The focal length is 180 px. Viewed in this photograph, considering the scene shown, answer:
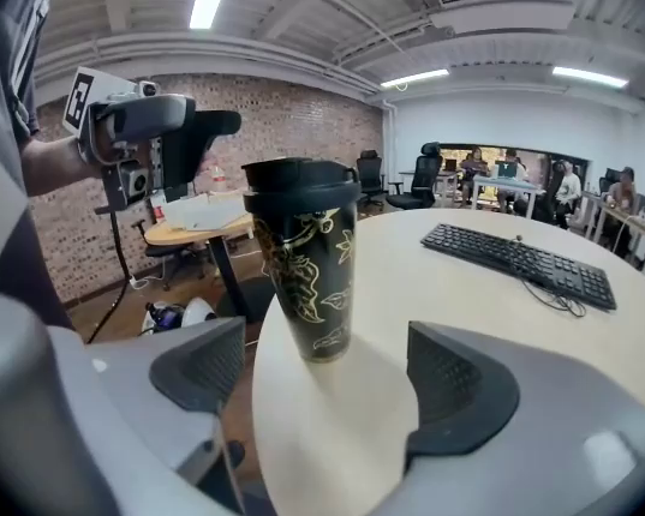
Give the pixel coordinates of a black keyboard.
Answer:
(520, 255)

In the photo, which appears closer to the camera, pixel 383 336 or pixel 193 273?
pixel 383 336

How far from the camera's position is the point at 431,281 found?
27.5 cm

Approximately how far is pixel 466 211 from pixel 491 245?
1.162 feet

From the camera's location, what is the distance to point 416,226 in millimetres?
491

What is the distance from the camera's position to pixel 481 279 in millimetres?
254

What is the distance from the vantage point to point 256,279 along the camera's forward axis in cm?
163.6

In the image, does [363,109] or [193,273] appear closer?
[193,273]

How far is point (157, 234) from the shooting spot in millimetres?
692

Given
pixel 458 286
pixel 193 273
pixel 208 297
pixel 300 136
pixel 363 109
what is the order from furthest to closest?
1. pixel 363 109
2. pixel 300 136
3. pixel 193 273
4. pixel 208 297
5. pixel 458 286

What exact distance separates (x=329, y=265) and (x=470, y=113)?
13.513 ft

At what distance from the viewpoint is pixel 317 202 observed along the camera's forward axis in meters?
0.092

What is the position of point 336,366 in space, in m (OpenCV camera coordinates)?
(0.014, 0.112, 0.177)

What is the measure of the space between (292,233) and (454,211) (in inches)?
28.39

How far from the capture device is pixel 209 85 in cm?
135.8

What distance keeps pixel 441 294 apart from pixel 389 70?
4.005 m

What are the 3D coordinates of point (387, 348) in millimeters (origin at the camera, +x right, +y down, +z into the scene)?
(71, 102, 189)

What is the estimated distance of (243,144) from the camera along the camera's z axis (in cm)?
194.9
